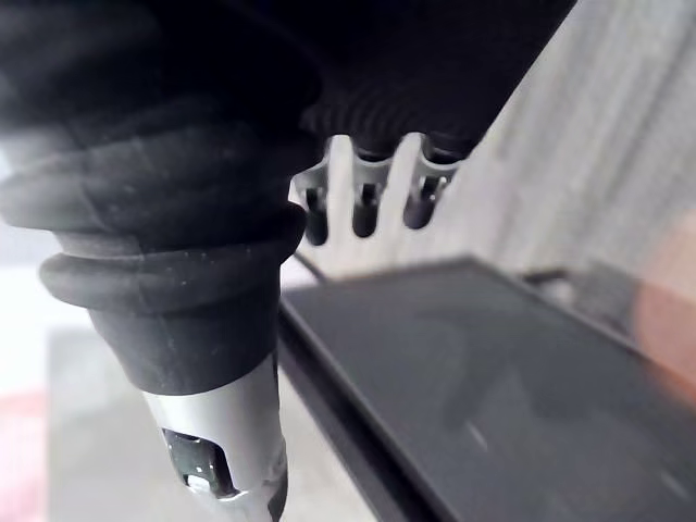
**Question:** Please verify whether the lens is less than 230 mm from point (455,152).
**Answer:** yes

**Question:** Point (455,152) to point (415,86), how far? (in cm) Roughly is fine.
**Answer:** 5

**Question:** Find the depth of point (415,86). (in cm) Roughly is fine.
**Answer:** 6

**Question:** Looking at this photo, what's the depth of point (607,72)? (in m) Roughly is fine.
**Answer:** 0.51

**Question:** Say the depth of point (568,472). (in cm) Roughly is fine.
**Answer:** 19

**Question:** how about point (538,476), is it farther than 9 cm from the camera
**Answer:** yes

